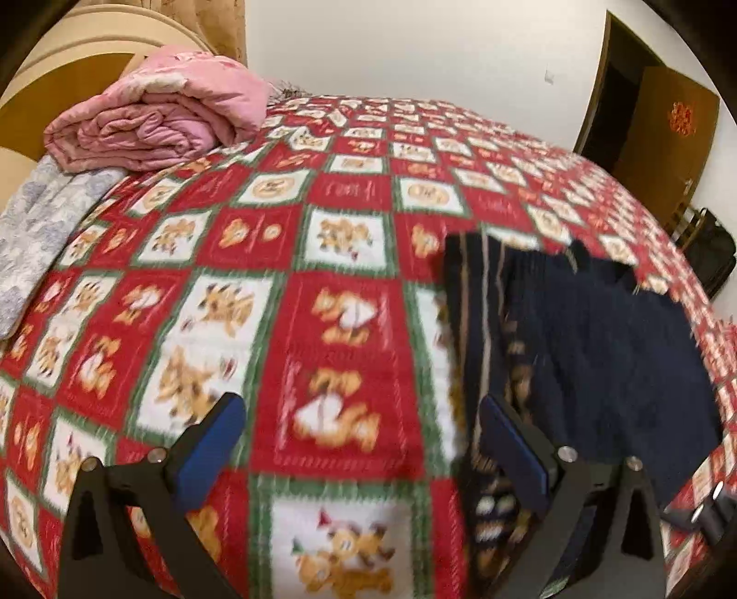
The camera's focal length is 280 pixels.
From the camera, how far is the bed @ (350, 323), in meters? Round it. 0.19 m
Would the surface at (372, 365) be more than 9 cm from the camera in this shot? yes
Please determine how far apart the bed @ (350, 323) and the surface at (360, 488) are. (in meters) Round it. 0.11 m
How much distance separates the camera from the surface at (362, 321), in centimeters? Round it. 19 cm
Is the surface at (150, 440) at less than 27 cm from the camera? yes
